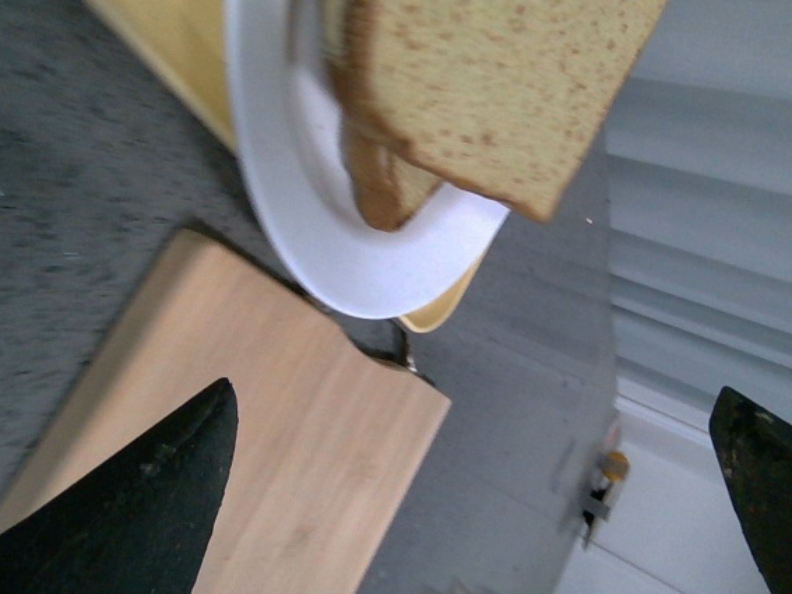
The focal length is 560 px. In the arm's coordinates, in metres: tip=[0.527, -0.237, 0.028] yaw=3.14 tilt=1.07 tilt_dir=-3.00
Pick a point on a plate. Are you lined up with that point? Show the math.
Plate: pixel (274, 168)
Spot straight below the gripper: (86, 280)
Error right in the image ≈ 0.030 m
Error up in the image ≈ 0.031 m
Image right, in the arm's axes = (cos(yaw), sin(yaw)) = (cos(3.14), sin(3.14)) = (-1.000, 0.002)
Image up, in the arm's axes = (-sin(yaw), cos(yaw)) = (-0.002, -1.000)
Move = error right × image right + error up × image up = 0.030 × (-1.000, 0.002) + 0.031 × (-0.002, -1.000) = (-0.030, -0.031) m
Goal = tip + move = (0.527, -0.237) + (-0.030, -0.031) = (0.497, -0.268) m
Distance to move = √((-0.030)² + (-0.031)²) = 0.043 m
Lined up (within 0.02 m)? 0.043 ≥ 0.02, so no
